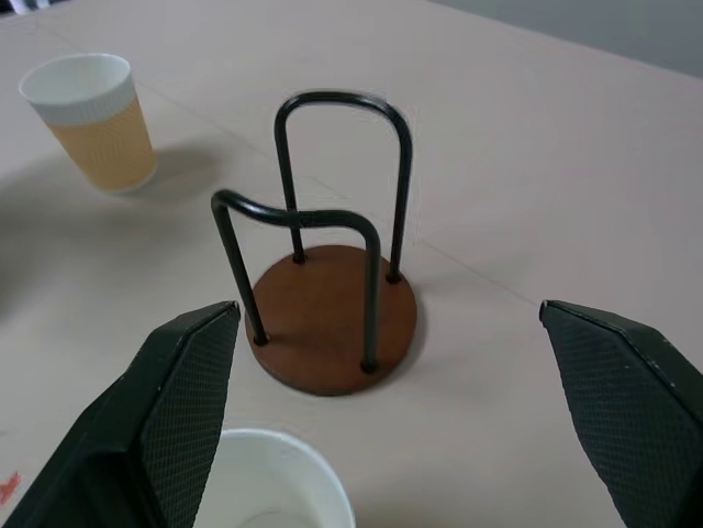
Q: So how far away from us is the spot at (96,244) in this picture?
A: 31.8 centimetres
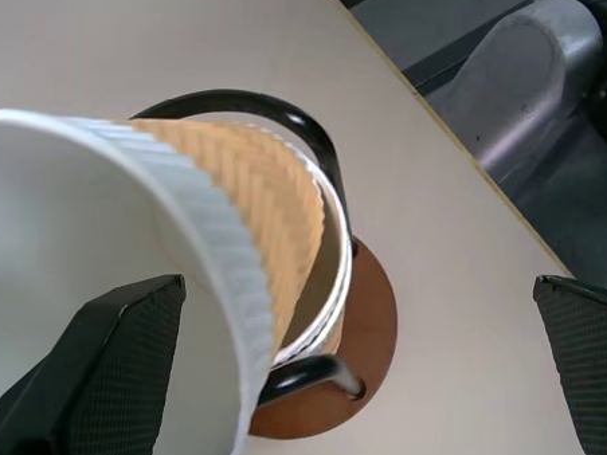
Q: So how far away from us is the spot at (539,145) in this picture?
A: 42.3 centimetres
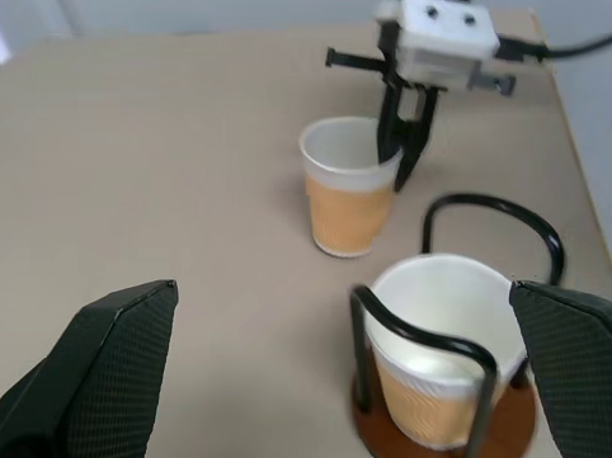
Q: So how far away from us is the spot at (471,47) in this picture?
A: 27.9 centimetres
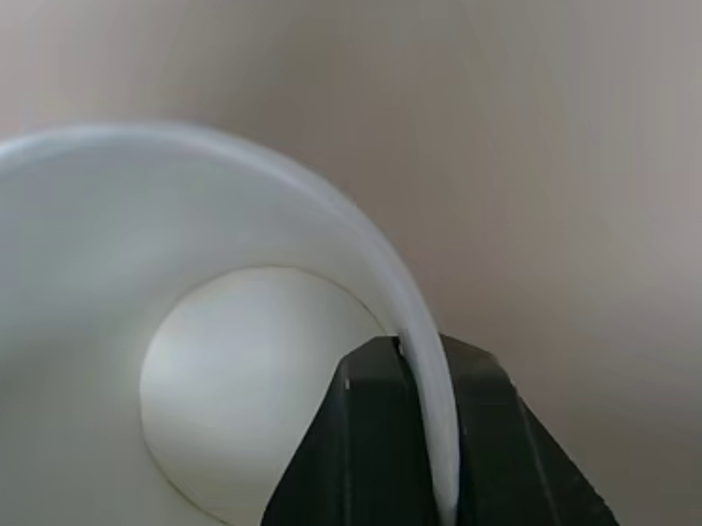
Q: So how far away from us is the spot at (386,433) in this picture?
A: 6.7 centimetres
